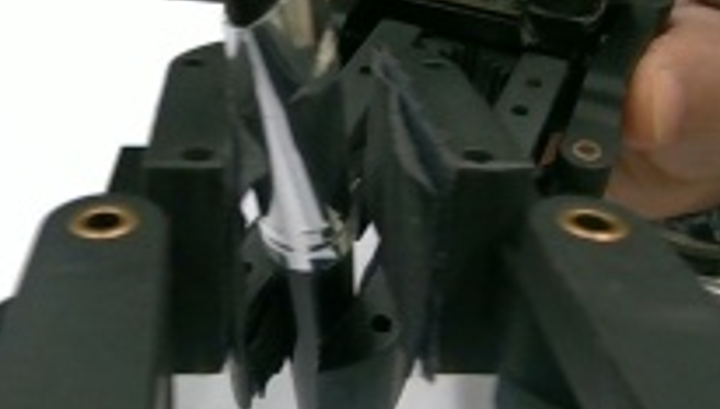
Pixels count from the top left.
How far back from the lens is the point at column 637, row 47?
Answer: approx. 16.5 centimeters
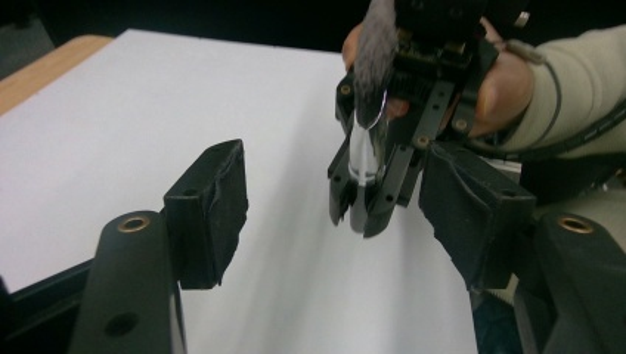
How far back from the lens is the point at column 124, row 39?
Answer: approx. 52.8 centimeters
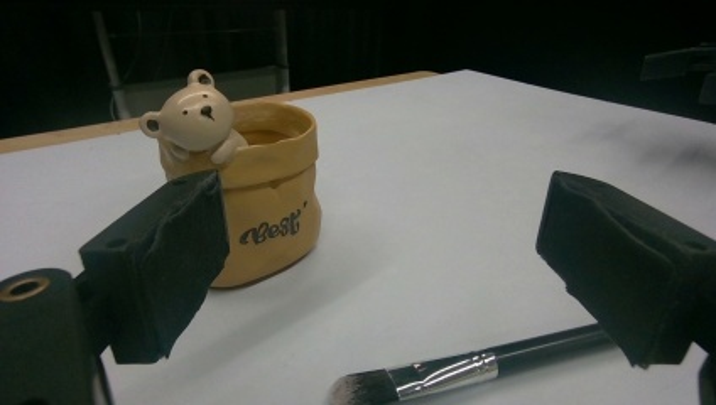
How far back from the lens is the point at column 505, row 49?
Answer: approx. 109.4 centimeters
